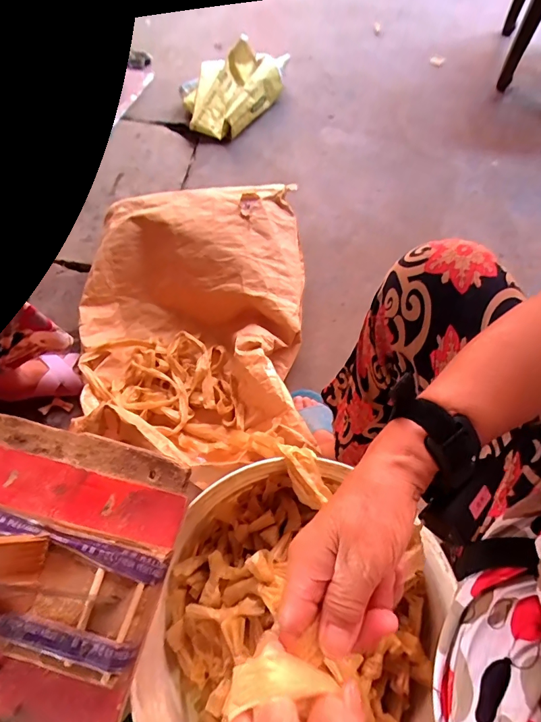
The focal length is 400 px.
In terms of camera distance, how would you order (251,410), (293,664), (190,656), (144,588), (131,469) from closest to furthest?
(293,664) < (144,588) < (131,469) < (190,656) < (251,410)

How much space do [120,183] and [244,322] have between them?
553mm

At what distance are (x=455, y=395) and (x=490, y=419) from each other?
28mm

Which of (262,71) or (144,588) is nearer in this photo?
(144,588)

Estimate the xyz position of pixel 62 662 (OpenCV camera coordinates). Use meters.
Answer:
(-0.139, 0.201, 0.269)

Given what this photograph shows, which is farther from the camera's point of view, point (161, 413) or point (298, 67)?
point (298, 67)

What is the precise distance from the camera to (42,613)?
285 millimetres

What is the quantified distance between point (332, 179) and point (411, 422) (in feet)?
2.913

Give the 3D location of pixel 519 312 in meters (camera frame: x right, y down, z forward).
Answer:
(0.188, -0.037, 0.305)

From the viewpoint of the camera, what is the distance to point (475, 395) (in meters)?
0.277

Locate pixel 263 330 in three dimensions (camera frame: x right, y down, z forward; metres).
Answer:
(-0.014, -0.059, 0.795)

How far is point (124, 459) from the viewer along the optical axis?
14.12 inches

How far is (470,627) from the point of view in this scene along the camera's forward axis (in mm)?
296

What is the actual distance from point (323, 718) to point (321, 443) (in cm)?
49.8

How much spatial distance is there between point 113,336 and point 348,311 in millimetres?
524

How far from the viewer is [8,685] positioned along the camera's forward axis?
27.9 cm

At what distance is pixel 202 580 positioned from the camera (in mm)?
432

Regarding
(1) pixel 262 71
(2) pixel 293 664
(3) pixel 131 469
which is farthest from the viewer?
(1) pixel 262 71

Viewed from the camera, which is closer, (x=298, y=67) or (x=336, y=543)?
(x=336, y=543)

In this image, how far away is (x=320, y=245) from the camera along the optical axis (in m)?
0.919

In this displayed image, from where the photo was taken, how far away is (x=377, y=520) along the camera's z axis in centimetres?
23.4

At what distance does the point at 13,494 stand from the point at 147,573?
0.142 meters

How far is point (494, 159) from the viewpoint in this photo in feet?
3.480
